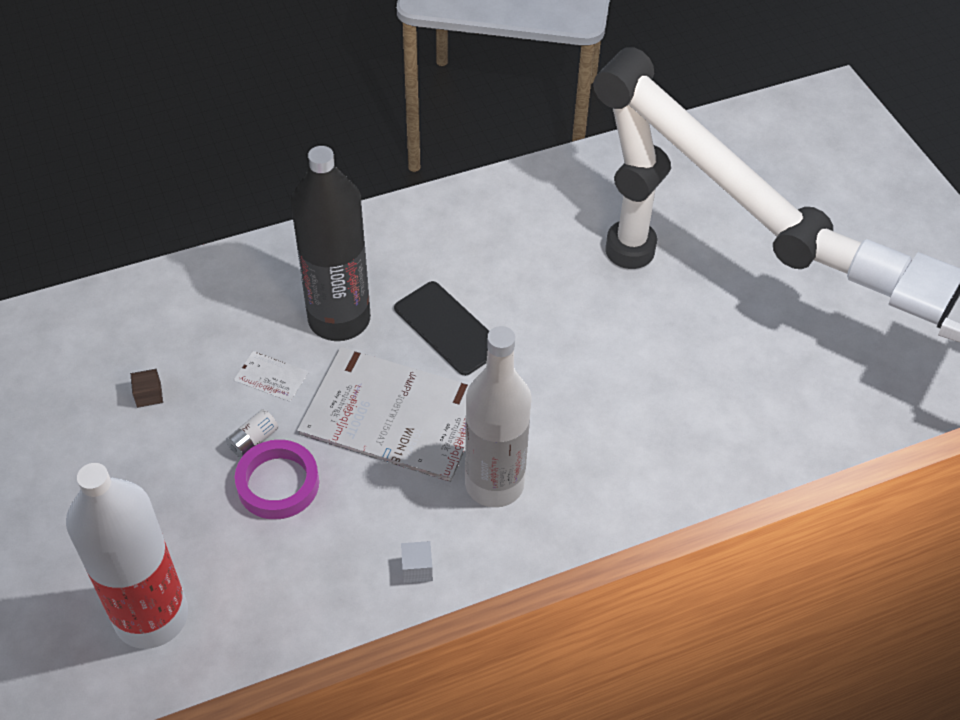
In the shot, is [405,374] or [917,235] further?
[917,235]

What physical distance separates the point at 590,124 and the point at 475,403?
1838 millimetres

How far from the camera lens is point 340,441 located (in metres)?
1.687

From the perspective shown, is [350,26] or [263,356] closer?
[263,356]

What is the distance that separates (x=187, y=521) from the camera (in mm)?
1625

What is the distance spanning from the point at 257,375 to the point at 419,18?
122.6 cm

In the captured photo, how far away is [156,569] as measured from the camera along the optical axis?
1413 mm

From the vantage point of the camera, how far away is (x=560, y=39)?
106.72 inches

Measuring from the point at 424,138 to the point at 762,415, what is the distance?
1635 millimetres

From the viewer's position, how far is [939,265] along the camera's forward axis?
1607mm

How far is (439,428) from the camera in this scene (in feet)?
5.582

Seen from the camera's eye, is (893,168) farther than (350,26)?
No

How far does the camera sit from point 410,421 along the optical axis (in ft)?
5.601

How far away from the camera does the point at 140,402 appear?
171.6 centimetres

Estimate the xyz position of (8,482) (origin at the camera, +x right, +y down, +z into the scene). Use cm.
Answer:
(-59.6, 15.5, 165.4)

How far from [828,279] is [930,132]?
4.993ft

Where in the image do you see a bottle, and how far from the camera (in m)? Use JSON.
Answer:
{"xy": [497, 426], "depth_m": 1.497}

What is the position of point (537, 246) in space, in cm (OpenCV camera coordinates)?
(8.4, -16.5, 190.6)
